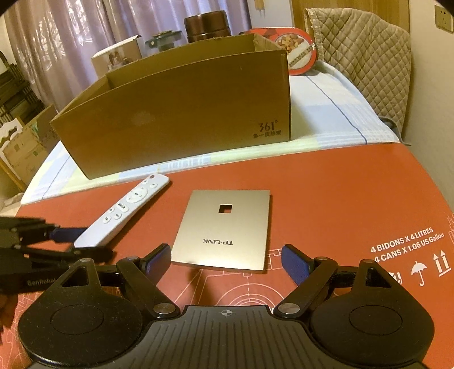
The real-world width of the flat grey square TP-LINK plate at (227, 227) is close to 8.5 centimeters.
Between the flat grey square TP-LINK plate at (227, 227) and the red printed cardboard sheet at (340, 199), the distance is 12.0 centimeters.
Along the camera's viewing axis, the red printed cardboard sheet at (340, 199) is 19.8 centimeters out.
